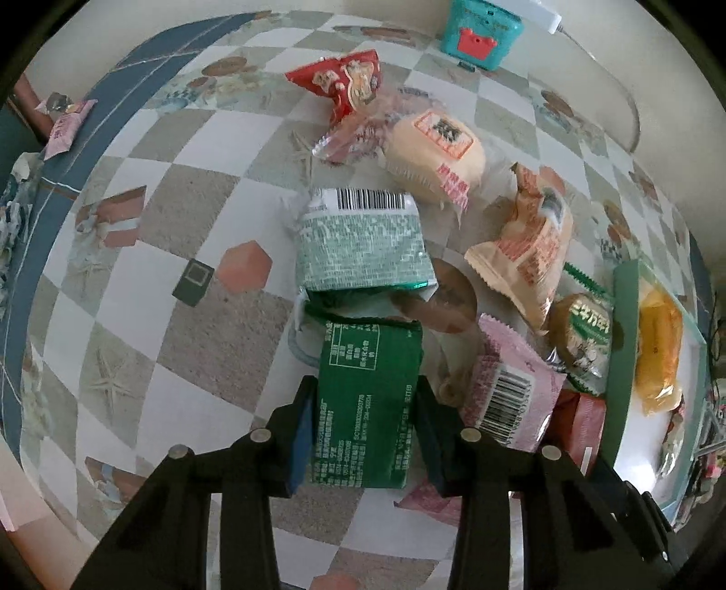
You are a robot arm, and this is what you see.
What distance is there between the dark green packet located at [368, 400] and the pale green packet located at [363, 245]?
6.4 centimeters.
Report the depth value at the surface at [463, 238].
15.6 centimeters.
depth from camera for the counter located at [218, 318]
13.3 centimeters.
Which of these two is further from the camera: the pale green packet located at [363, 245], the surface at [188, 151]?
The surface at [188, 151].
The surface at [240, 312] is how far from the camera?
13.5 centimeters.
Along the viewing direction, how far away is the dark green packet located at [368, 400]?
10.2 centimeters.
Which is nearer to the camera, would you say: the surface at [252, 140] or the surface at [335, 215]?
The surface at [335, 215].
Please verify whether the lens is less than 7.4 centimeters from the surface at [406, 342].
Nope.
